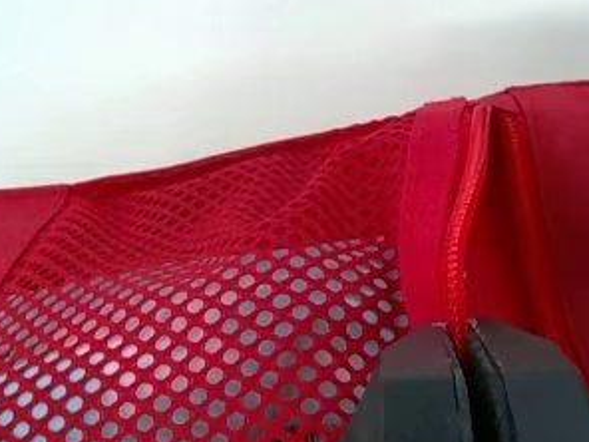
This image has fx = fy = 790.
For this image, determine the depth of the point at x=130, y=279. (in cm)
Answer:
The range from the camera to the point at x=130, y=279 is 15.2 cm.
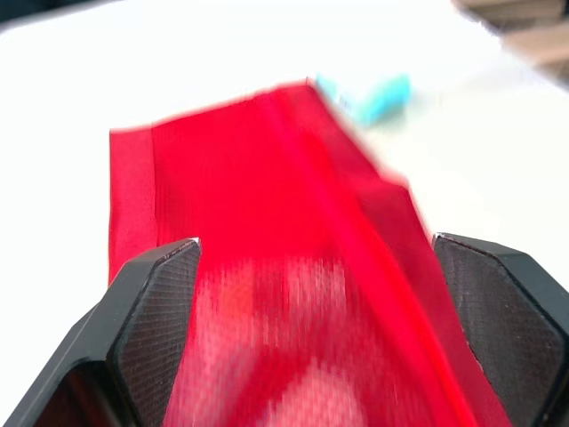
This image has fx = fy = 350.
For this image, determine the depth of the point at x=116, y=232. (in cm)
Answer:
The range from the camera to the point at x=116, y=232 is 21.2 cm.
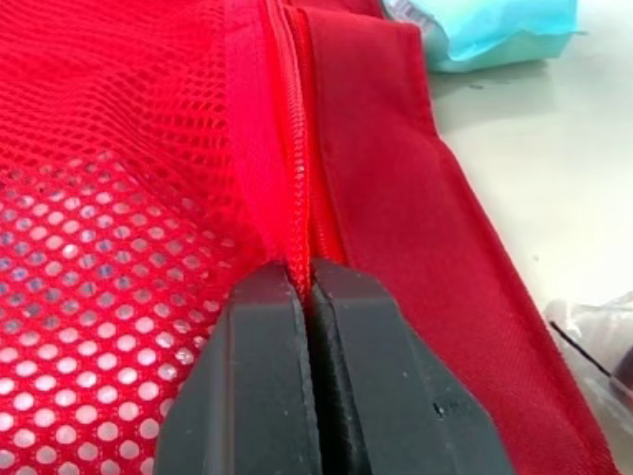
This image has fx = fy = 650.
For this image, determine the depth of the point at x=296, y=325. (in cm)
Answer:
The range from the camera to the point at x=296, y=325 is 7.2 cm.
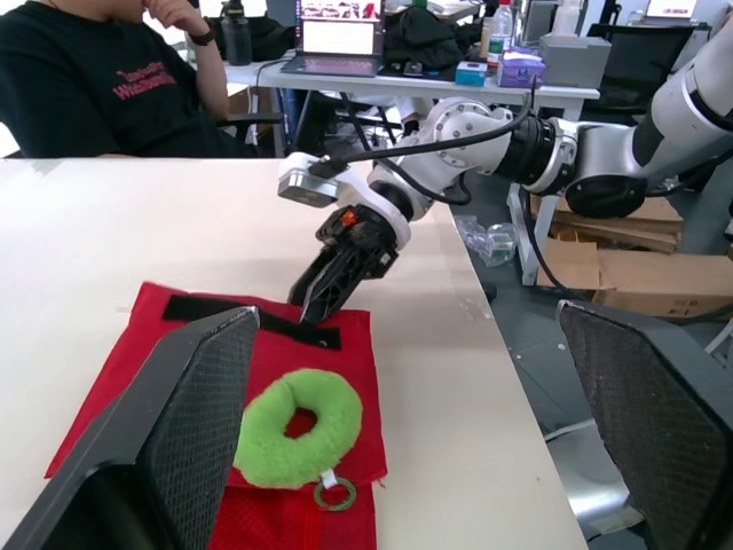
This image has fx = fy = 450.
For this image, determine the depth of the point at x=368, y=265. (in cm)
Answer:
The range from the camera to the point at x=368, y=265 is 35.5 cm.
